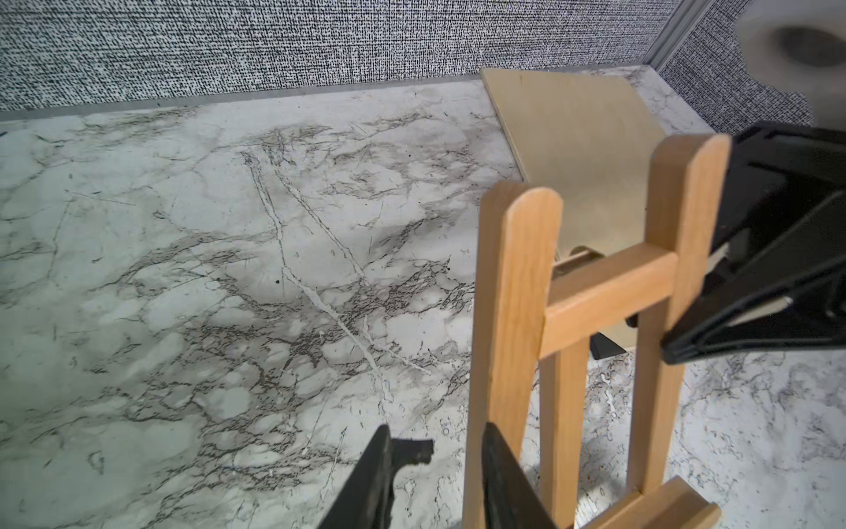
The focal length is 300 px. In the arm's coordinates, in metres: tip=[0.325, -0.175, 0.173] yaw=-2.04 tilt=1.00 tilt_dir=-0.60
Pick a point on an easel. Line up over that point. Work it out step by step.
Easel: at (536, 318)
Going straight down, the gripper lands at: (393, 443)
Error right in the image ≈ 0.027 m
Error up in the image ≈ 0.029 m
Image right, in the arm's axes = (cos(yaw), sin(yaw)) = (cos(-2.04), sin(-2.04)) = (-0.452, -0.892)
Image up, in the arm's axes = (-sin(yaw), cos(yaw)) = (0.892, -0.452)
Move = error right * image right + error up * image up = 0.027 * (-0.452, -0.892) + 0.029 * (0.892, -0.452) = (0.014, -0.037) m
Target = tip + move = (0.325, -0.175) + (0.014, -0.037) = (0.339, -0.212) m
Length of the move = sqrt(0.014^2 + (-0.037)^2) = 0.040 m
Lined up to begin with (within 0.02 m)? 0.040 >= 0.02, so no
